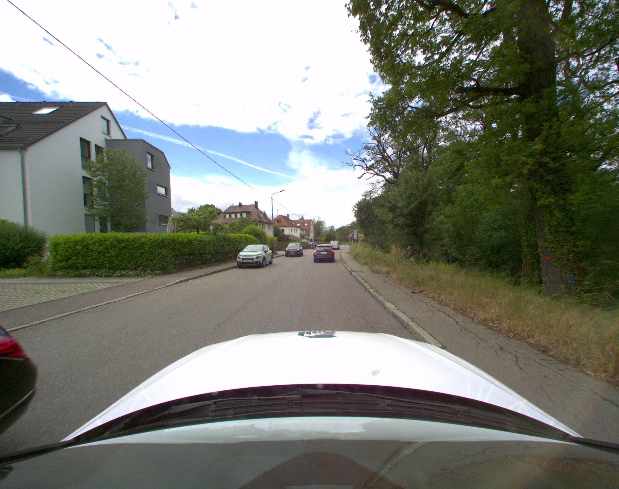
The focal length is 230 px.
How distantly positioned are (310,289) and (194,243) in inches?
337

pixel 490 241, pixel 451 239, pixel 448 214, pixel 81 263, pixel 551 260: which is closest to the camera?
pixel 551 260

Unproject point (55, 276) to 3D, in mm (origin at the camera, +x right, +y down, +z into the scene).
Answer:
(-11412, 1445, 10244)

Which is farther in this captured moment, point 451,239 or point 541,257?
point 451,239

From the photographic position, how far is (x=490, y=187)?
20.8ft

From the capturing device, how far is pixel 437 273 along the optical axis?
23.9 feet

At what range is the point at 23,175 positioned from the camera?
46.9 ft

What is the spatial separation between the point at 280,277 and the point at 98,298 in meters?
6.11

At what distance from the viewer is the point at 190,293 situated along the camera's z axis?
714cm

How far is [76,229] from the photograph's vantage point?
56.0 ft

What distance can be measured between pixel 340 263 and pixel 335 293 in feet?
33.5

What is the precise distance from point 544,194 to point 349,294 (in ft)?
21.3

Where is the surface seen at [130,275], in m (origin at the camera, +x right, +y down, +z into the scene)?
(-7.96, 1.39, 10.04)

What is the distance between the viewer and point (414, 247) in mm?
15698

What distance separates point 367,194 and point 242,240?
2102 centimetres

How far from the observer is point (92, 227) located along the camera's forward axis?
60.5 ft

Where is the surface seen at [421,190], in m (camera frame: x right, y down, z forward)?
(6.91, -3.30, 14.83)

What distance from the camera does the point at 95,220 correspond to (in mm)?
18730

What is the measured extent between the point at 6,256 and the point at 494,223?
23.5 metres

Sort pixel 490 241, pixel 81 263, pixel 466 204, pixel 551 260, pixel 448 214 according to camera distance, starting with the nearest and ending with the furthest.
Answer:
1. pixel 551 260
2. pixel 81 263
3. pixel 490 241
4. pixel 466 204
5. pixel 448 214

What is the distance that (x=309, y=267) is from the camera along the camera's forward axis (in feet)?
49.3

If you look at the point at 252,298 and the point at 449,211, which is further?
the point at 449,211
